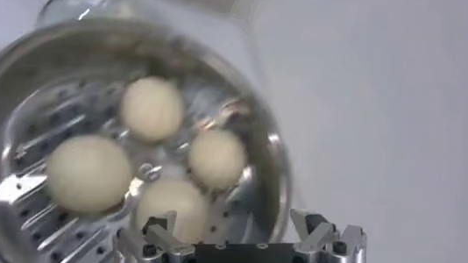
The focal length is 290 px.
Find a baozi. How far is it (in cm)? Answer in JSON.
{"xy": [88, 172], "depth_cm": 25.2}
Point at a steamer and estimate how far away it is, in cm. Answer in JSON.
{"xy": [276, 168], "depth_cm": 33.0}
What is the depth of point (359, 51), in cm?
54.8
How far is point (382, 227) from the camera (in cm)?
47.9
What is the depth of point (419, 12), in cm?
46.1
